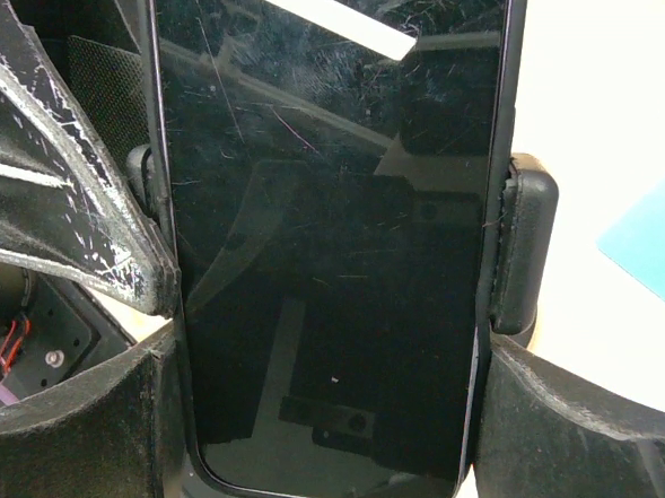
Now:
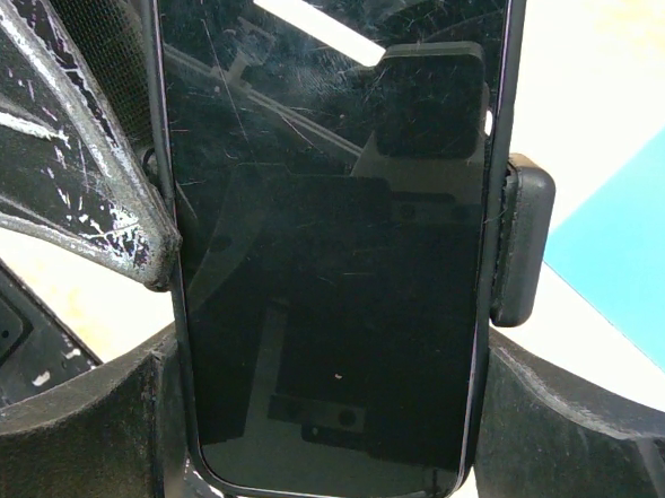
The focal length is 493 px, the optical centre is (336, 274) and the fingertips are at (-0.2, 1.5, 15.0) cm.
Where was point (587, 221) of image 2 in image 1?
[653, 212]
